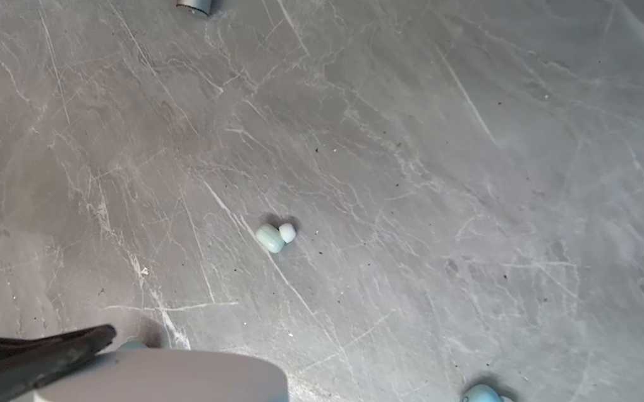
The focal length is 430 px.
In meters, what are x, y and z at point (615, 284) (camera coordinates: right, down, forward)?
(0.142, 0.040, 0.247)

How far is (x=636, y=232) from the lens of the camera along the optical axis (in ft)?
0.81

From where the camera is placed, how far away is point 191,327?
1.048 feet

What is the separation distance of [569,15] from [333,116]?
0.425 feet

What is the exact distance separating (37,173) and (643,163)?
0.46 m

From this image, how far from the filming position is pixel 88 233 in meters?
0.36

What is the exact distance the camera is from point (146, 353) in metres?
0.10

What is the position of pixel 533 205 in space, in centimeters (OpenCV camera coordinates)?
(10.9, 0.3, 25.8)

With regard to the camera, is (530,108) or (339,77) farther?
(339,77)

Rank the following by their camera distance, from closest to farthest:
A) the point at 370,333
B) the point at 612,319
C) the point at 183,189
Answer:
the point at 612,319
the point at 370,333
the point at 183,189

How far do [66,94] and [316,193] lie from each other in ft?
0.87

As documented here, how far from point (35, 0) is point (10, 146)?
0.14 meters

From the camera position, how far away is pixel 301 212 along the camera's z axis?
0.30m

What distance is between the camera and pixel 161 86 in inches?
13.24

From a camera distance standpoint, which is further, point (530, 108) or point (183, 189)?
point (183, 189)

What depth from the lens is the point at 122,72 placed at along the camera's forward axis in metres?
0.35

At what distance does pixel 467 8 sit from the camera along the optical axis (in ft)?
0.89

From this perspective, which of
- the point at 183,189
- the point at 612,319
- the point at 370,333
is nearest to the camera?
the point at 612,319

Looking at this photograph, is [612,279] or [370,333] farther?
[370,333]

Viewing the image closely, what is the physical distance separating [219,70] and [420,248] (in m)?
0.19

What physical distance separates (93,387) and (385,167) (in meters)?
0.22

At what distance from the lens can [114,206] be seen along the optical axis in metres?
0.35

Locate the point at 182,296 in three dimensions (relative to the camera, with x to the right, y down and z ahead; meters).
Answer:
(-0.113, 0.071, 0.323)
